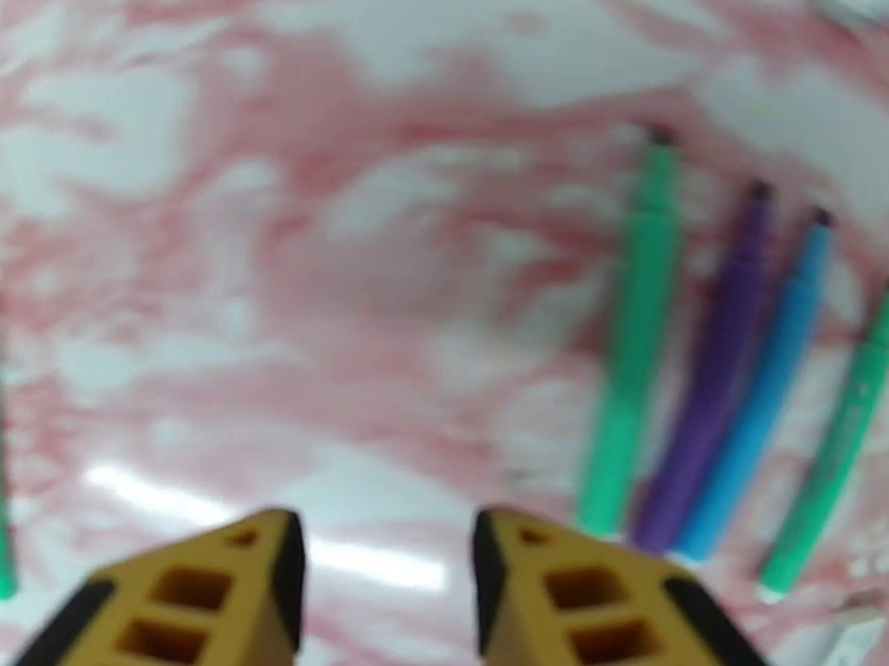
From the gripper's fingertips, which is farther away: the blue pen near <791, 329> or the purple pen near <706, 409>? blue pen
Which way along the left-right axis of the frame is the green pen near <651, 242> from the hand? right
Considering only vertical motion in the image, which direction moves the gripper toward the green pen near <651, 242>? up
